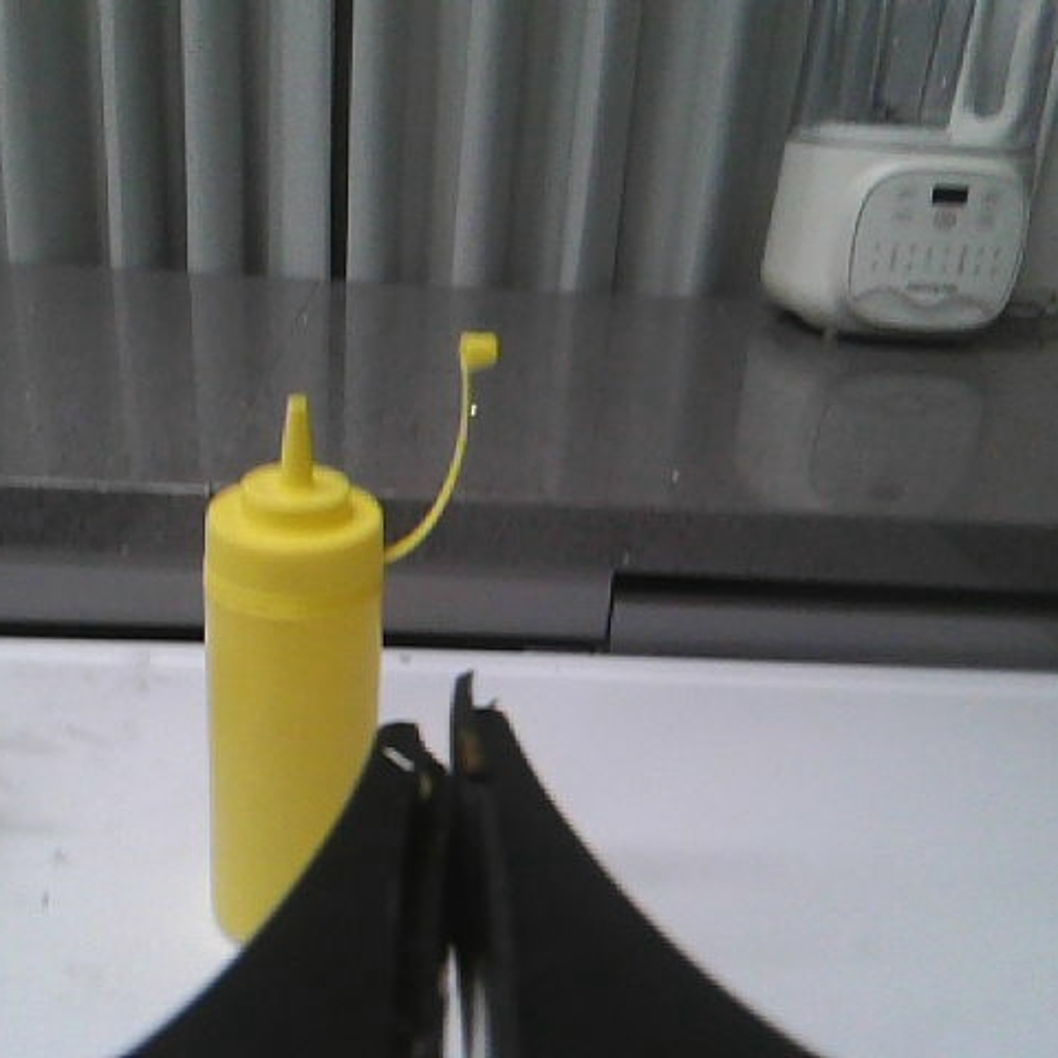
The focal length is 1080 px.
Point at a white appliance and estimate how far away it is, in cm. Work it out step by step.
Location: (900, 219)
Endpoints: (793, 133), (1032, 181)
Apparent size = √((1032 − 793)² + (181 − 133)²) = 244 px
True size ≈ 20.7 cm
Distance from the camera = focal length × true size ÷ apparent size = 1080 × 20.7 ÷ 244 = 91.6 cm
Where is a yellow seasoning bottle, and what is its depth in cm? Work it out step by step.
Location: (292, 571)
Endpoints: (206, 585), (380, 642)
Apparent size = √((380 − 206)² + (642 − 585)²) = 183 px
True size ≈ 6.3 cm
Distance from the camera = focal length × true size ÷ apparent size = 1080 × 6.3 ÷ 183 = 37.2 cm
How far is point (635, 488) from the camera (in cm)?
62.6
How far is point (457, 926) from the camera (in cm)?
9.6
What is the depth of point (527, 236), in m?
1.18
